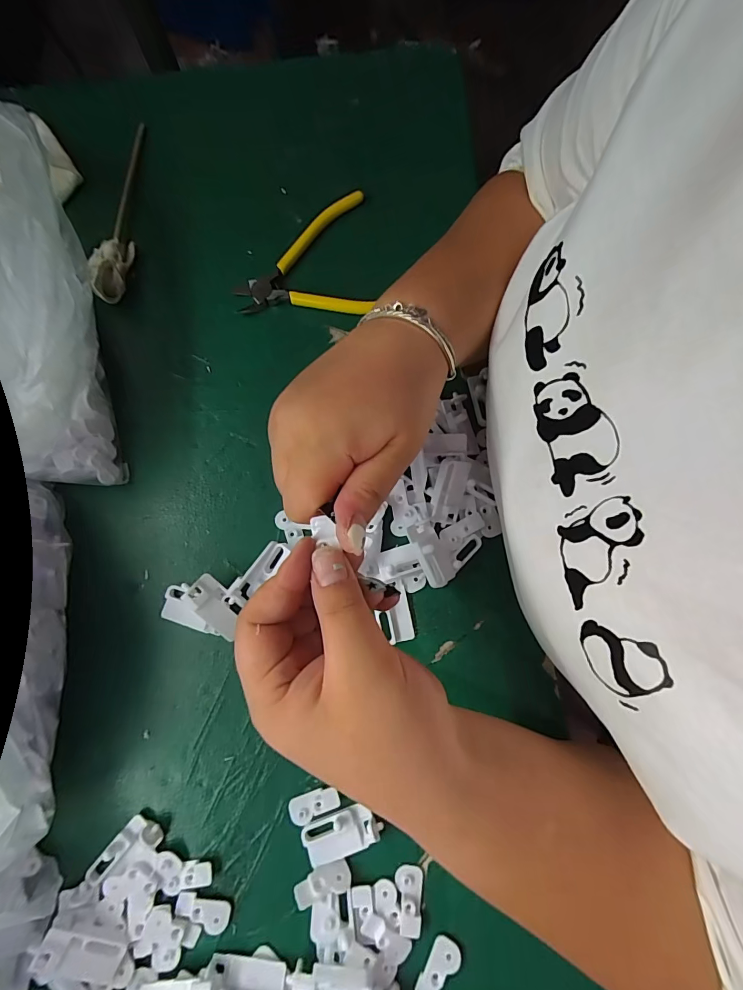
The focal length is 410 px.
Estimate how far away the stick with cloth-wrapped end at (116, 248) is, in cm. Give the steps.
Opposite edges: (146, 128), (95, 296)
Real size ≈ 15.2 cm
Size in pixels = √((146 - 95)² + (296 - 128)²) = 176 px
Depth = focal length × real size / size in pixels = 410 × 15.2 / 176 = 35.4 cm
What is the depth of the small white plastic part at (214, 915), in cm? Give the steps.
Opposite edges: (191, 916), (230, 916)
Real size ≈ 2.4 cm
Size in pixels = 230 - 191 = 39 px
Depth = focal length × real size / size in pixels = 410 × 2.4 / 39 = 25.2 cm
